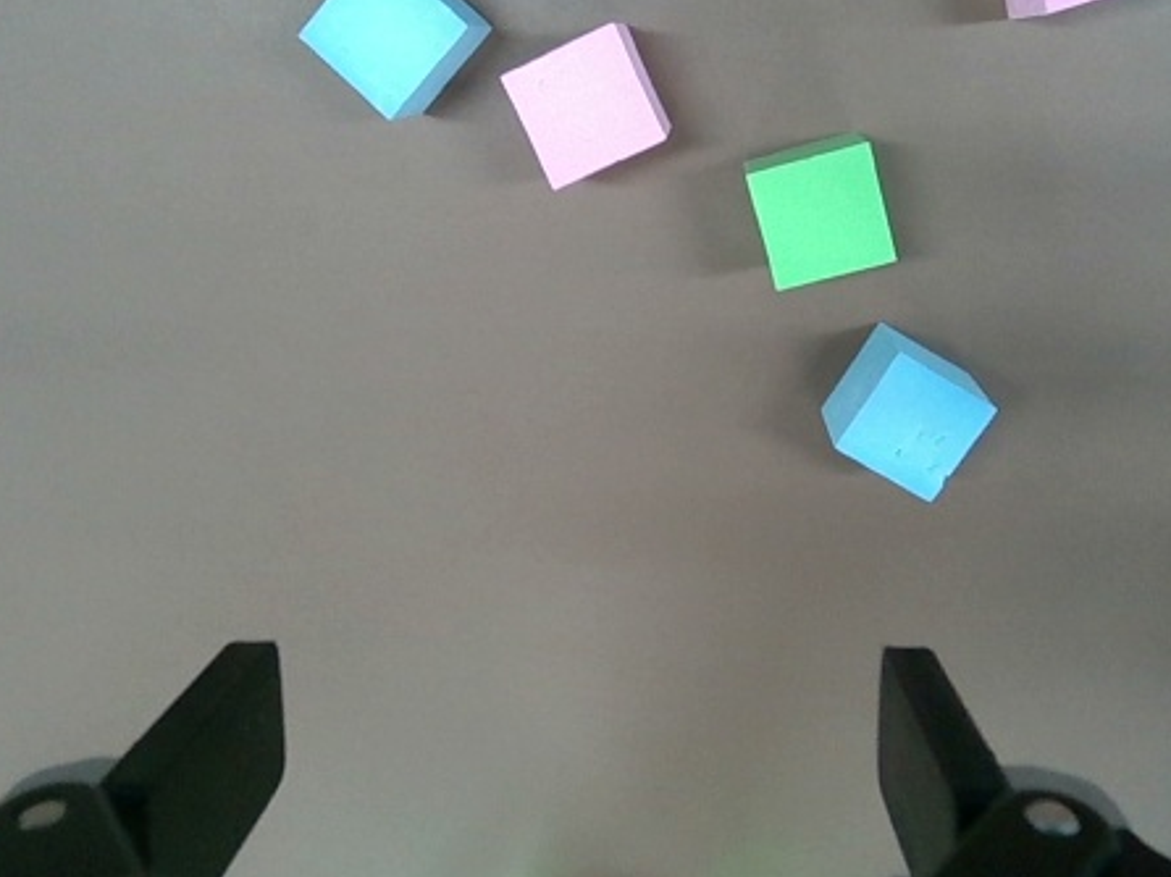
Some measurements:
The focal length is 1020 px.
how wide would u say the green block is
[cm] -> 5.9 cm
